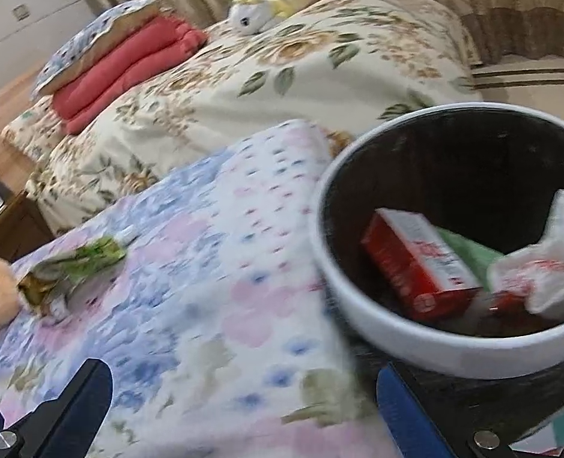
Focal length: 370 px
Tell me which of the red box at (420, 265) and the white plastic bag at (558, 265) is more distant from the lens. the red box
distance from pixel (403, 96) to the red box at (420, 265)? approximately 46.0 cm
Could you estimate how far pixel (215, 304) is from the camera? approximately 25.2 cm
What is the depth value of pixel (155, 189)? approximately 46.5 cm
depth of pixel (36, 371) approximately 28.0 cm
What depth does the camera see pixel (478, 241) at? approximately 29.0 cm
